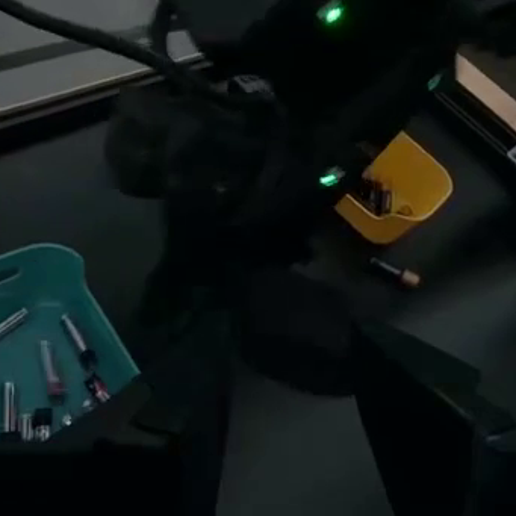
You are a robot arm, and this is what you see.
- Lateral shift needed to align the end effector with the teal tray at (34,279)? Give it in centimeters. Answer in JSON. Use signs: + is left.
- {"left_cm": 15.5}
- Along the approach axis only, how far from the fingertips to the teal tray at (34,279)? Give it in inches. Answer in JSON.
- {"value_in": 8.3}
